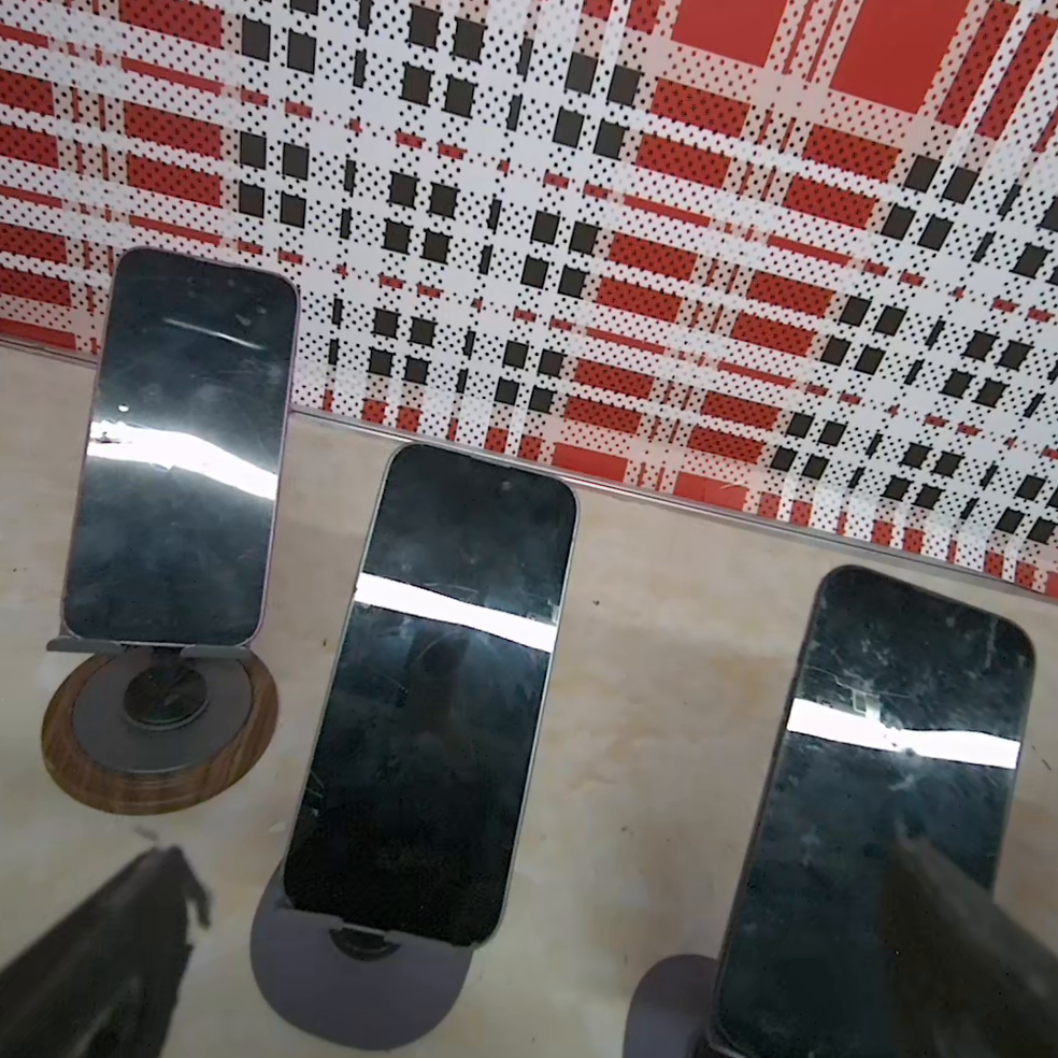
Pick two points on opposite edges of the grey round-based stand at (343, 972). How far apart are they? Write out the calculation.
Actual size ≈ 7.6 cm
Edge pixels: (250, 933), (446, 1015)
Apparent size = √((446 - 250)² + (1015 - 933)²) = 212 px
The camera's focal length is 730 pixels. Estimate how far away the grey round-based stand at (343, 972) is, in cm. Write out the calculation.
Depth = focal length × actual size / apparent size = 730 × 7.6 / 212 = 26.2 cm
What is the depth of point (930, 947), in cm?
8.3
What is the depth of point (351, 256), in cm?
57.1
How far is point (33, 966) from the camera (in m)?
0.071
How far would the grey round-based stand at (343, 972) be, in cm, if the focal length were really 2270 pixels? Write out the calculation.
Depth = focal length × actual size / apparent size = 2270 × 7.6 / 212 = 81.4 cm
